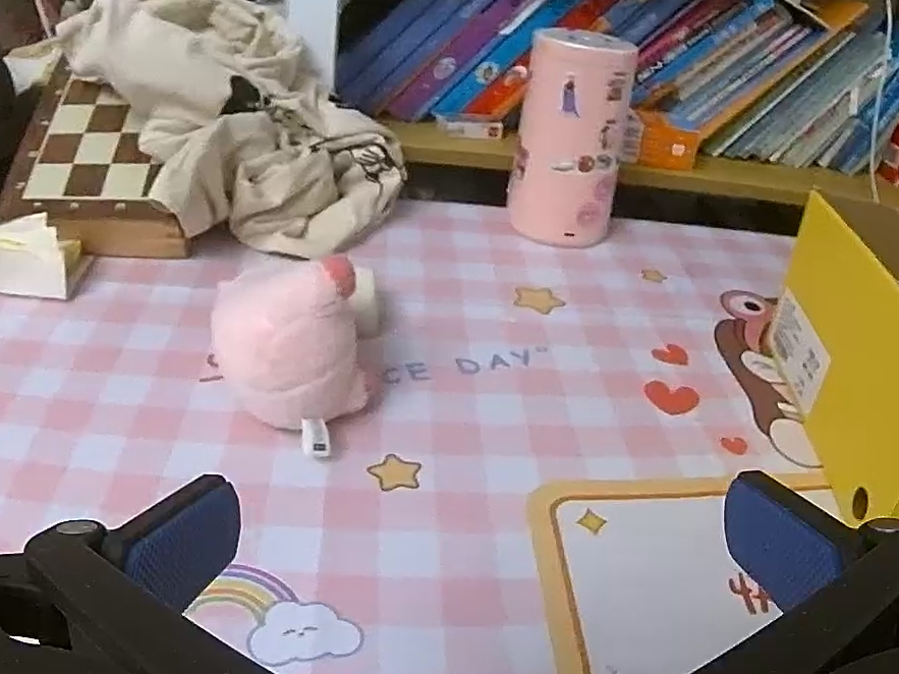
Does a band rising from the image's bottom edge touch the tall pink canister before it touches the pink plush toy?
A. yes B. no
B
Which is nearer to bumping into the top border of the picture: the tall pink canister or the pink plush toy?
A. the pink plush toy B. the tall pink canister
B
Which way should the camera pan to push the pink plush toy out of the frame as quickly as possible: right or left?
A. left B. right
B
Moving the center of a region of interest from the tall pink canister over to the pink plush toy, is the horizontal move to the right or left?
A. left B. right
A
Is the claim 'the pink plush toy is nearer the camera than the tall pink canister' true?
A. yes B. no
A
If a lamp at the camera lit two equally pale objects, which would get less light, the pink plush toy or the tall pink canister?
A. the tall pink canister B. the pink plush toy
A
